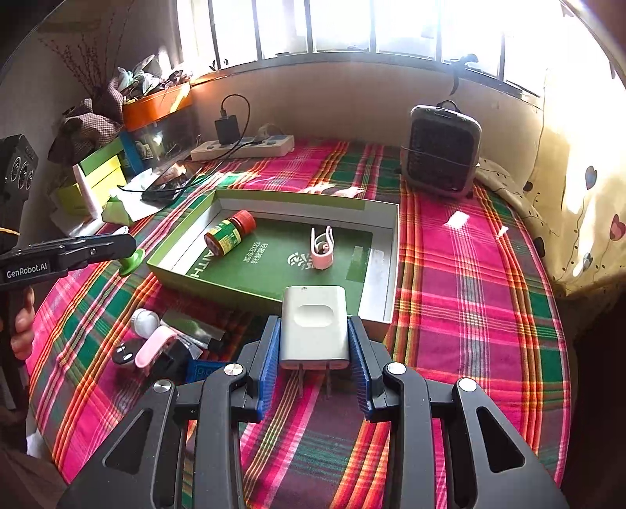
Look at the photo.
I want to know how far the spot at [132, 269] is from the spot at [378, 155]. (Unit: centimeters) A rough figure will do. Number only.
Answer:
46
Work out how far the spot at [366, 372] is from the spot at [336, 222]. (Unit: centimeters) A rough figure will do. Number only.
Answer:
22
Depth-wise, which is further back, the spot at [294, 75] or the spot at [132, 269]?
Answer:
spot at [294, 75]
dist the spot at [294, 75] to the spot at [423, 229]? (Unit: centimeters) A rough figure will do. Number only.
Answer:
46
